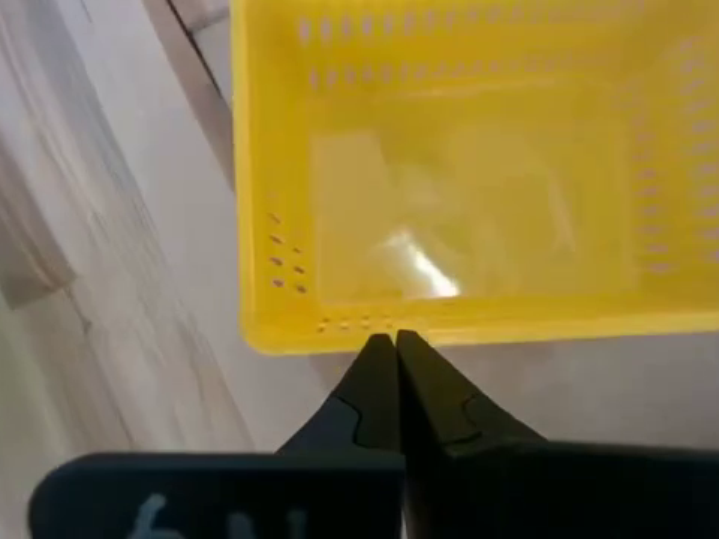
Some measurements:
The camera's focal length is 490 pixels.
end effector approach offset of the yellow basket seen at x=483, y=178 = 13.4 centimeters
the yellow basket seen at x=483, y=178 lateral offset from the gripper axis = right by 5.7 centimeters
